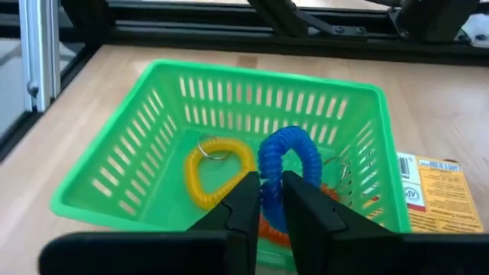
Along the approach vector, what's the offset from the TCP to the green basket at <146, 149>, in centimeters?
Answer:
5.3 centimeters from the fingertips.
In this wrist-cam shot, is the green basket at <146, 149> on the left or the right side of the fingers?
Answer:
The answer is left.
